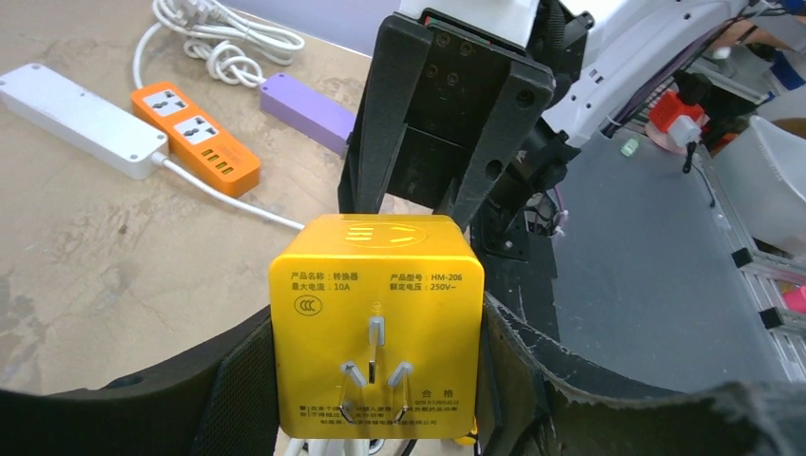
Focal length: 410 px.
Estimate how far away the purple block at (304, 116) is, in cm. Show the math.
Physical span ~ 5.6 cm
Endpoints: (297, 129), (318, 93)
Span in pixels = sqrt((318 - 297)**2 + (129 - 93)**2) = 42 px
Distance from the camera = focal length * physical span / span in pixels = 410 * 5.6 / 42 = 54.7 cm
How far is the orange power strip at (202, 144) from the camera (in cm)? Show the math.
Physical span ~ 16.4 cm
Endpoints: (139, 89), (251, 187)
Span in pixels = sqrt((251 - 139)**2 + (187 - 89)**2) = 149 px
Distance from the camera = focal length * physical span / span in pixels = 410 * 16.4 / 149 = 45.1 cm
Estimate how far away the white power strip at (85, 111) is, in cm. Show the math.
Physical span ~ 5.6 cm
Endpoints: (69, 141), (95, 94)
Span in pixels = sqrt((95 - 69)**2 + (141 - 94)**2) = 54 px
Distance from the camera = focal length * physical span / span in pixels = 410 * 5.6 / 54 = 42.5 cm
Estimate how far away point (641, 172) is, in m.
0.77
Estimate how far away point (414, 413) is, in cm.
12.2
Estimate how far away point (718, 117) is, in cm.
118.6
